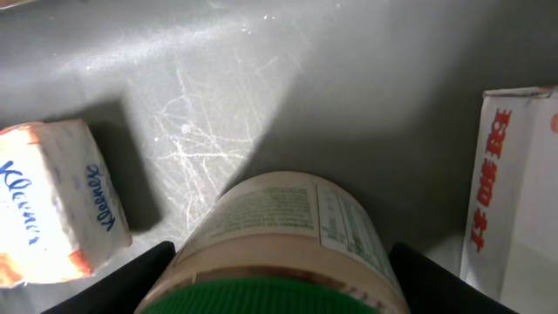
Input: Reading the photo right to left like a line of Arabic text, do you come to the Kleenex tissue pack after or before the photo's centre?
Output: after
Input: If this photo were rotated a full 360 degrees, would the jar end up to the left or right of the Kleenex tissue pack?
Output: right
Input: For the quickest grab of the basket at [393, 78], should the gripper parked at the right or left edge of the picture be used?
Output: right
